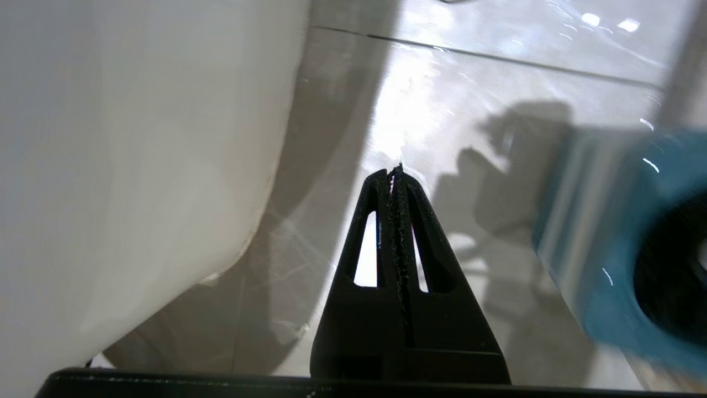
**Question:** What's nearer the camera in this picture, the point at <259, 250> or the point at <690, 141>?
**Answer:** I'd say the point at <690, 141>.

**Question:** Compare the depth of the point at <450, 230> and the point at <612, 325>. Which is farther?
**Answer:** The point at <450, 230> is the more distant one.

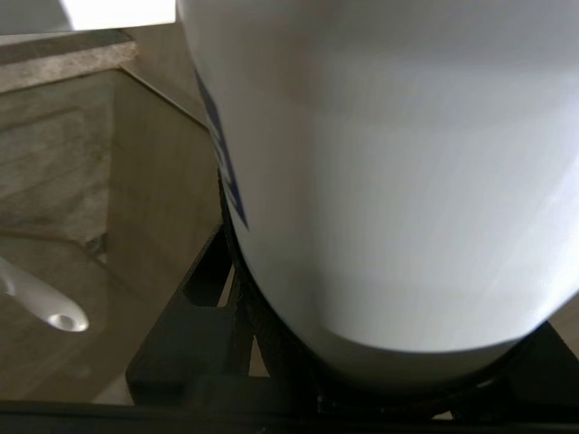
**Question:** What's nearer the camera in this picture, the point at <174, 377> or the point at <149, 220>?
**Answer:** I'd say the point at <174, 377>.

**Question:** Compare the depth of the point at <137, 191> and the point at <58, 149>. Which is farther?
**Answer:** The point at <137, 191> is the more distant one.

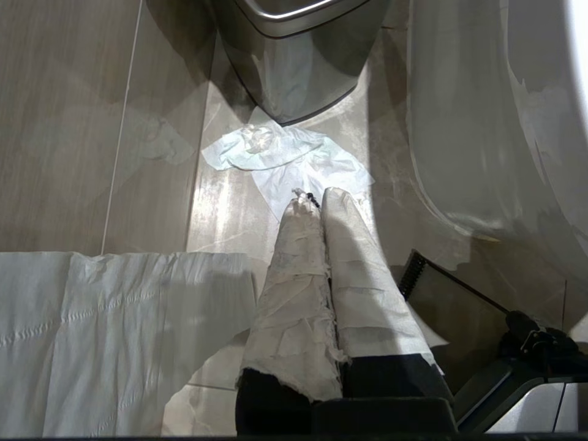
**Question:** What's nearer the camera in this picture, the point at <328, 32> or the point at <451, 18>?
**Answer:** I'd say the point at <328, 32>.

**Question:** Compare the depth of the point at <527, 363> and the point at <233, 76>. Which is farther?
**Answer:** The point at <233, 76> is the more distant one.

